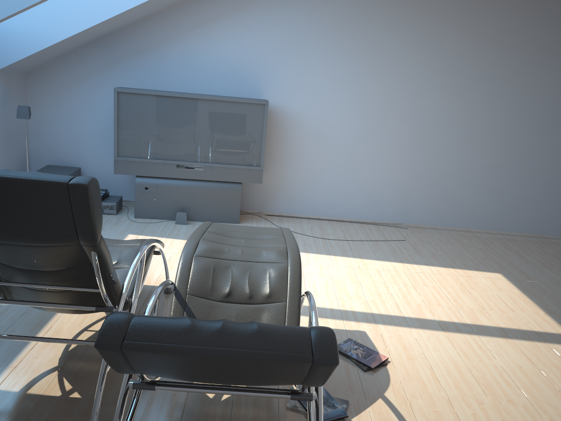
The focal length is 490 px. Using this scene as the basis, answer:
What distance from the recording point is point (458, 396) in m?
2.87

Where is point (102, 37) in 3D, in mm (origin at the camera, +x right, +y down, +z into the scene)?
(-2060, -2003, 5629)

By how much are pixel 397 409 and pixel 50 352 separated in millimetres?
2067

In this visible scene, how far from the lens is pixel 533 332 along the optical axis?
3748 millimetres

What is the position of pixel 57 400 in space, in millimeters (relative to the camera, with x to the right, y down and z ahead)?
(-1157, 989, 2524)

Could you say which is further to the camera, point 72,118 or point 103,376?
point 72,118

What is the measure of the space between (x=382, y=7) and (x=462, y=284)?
3240mm

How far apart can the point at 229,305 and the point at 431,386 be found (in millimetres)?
1340

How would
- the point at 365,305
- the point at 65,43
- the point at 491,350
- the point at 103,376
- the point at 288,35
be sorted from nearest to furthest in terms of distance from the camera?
the point at 103,376 → the point at 491,350 → the point at 365,305 → the point at 65,43 → the point at 288,35

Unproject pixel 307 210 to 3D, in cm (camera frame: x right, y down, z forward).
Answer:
(35, 0, 622)

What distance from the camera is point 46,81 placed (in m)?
5.75

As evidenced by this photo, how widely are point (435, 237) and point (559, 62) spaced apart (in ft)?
8.28

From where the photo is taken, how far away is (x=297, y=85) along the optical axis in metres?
5.80

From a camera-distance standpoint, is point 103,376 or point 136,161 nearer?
point 103,376

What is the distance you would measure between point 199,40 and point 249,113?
3.52 ft

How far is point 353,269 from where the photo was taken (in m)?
4.67

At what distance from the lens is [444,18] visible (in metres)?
5.63

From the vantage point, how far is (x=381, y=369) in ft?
10.1

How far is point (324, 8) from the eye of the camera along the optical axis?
220 inches

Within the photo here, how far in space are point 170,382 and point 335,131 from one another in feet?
14.5

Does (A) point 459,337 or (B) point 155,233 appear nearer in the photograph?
(A) point 459,337

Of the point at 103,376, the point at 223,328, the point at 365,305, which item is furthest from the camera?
the point at 365,305

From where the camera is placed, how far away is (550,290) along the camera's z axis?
4.62 meters
